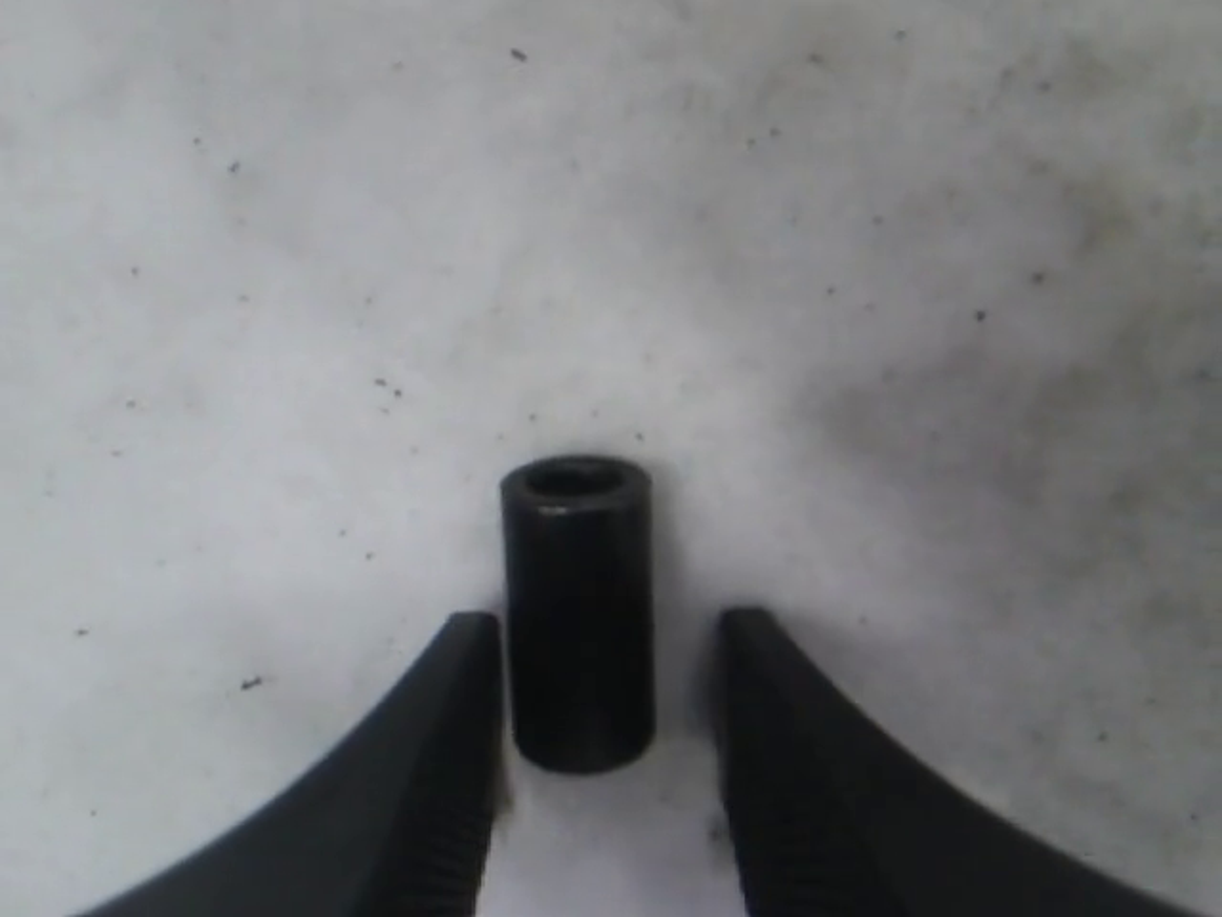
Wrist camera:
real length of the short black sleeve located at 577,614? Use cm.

~3.8cm

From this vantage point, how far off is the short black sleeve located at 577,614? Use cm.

~10.5cm

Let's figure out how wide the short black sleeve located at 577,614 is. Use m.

~0.017m

